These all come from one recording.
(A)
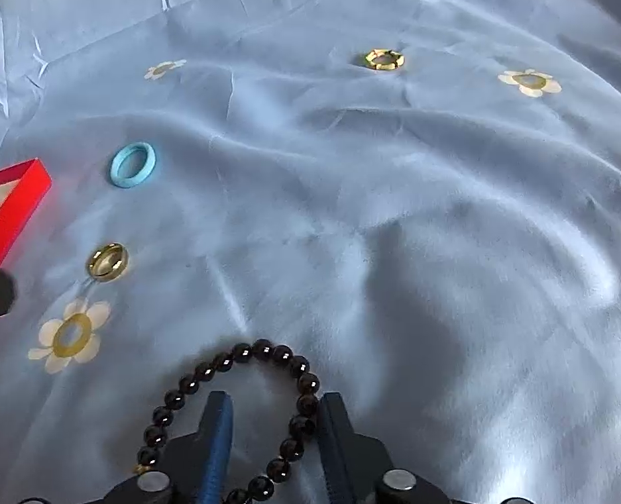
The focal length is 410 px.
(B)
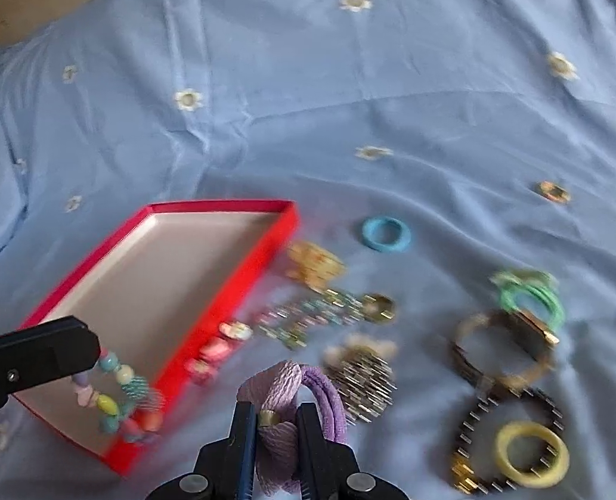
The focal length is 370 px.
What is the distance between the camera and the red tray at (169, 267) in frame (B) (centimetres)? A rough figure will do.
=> 35
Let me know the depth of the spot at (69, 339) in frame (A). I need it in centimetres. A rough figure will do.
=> 17
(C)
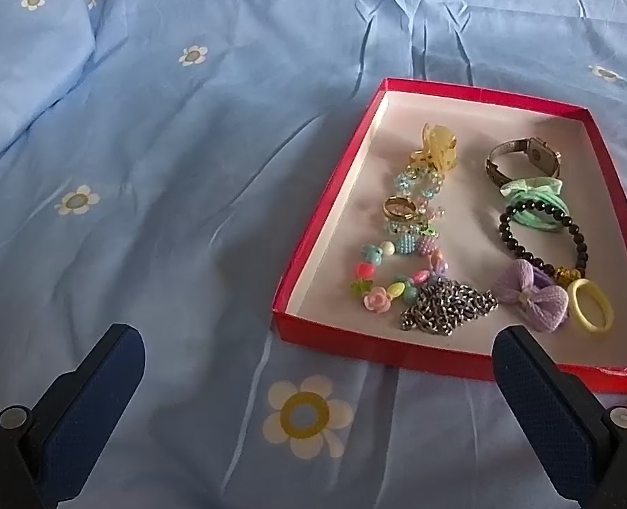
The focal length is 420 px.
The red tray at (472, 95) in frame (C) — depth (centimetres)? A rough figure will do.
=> 37
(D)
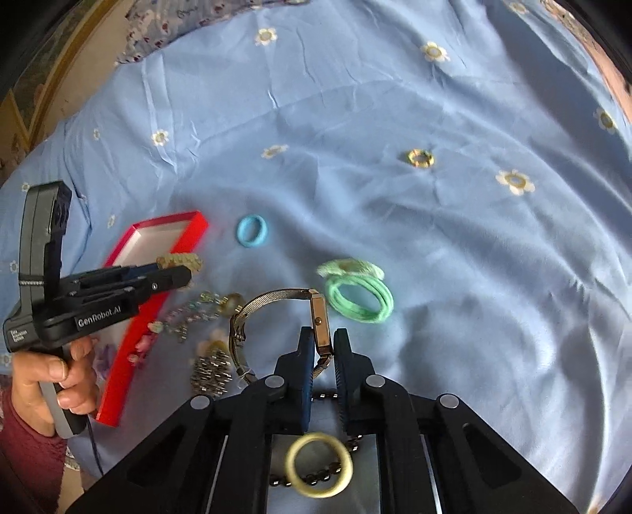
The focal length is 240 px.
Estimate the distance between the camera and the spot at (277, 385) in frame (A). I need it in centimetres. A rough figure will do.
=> 13
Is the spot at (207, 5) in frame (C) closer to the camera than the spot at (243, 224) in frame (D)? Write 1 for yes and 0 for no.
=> 0
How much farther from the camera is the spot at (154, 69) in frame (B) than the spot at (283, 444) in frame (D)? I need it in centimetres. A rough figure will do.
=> 44
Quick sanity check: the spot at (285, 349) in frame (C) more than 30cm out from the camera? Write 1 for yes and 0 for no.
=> 0
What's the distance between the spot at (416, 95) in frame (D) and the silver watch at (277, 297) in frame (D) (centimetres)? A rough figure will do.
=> 36
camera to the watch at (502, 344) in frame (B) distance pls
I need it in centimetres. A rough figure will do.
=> 20
